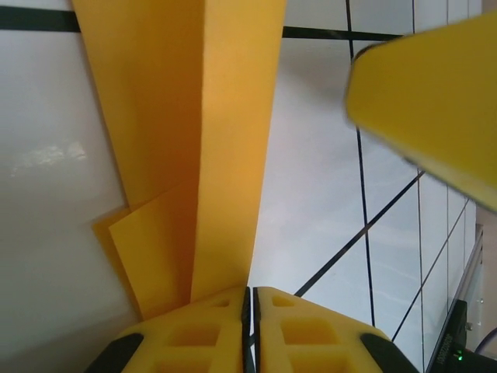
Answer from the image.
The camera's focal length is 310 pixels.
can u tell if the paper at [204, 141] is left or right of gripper Left
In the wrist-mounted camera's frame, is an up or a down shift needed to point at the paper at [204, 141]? Up
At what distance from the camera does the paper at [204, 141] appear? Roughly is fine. Around 7 cm
